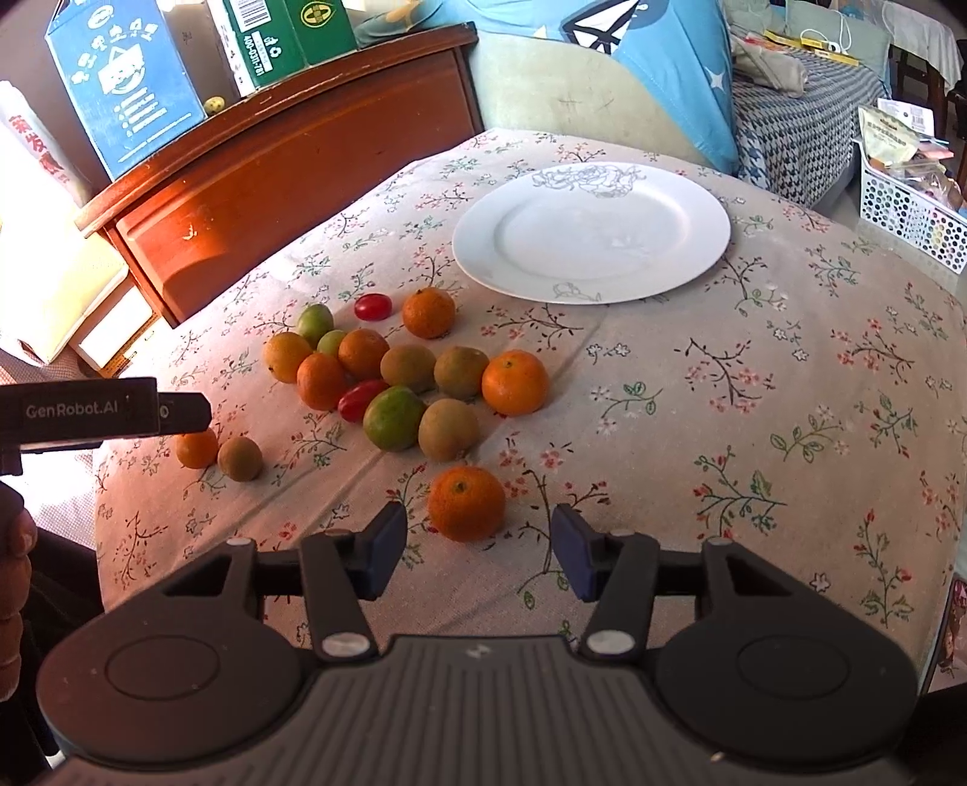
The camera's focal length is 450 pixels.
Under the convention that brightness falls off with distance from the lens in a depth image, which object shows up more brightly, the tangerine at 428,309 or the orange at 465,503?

the orange

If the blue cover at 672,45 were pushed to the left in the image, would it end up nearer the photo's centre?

yes

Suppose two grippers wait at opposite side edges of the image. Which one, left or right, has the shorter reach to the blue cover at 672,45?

right

